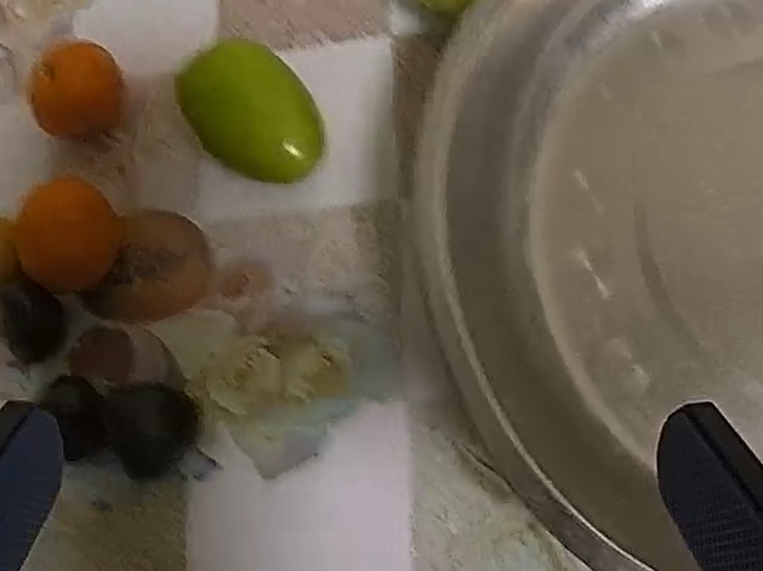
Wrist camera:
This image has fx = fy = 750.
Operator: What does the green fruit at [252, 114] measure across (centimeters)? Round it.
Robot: 4 cm
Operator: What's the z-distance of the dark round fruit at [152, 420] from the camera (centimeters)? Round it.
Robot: 20 cm
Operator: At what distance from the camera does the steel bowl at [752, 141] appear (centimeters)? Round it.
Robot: 21 cm
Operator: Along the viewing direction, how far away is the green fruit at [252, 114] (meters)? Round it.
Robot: 0.21 m
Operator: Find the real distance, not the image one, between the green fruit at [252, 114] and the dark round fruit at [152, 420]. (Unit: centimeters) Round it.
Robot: 9 cm
